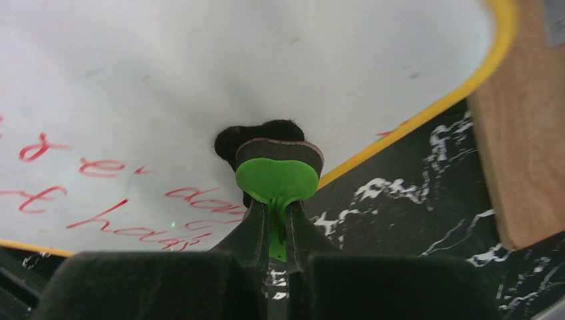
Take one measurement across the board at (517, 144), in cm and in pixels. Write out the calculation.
True size ≈ 18.8 cm
Endpoints: (517, 36), (517, 248)
Apparent size = 248 - 36 = 212 px
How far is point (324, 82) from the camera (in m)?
0.10
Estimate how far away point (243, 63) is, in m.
0.10
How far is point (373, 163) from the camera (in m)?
0.25
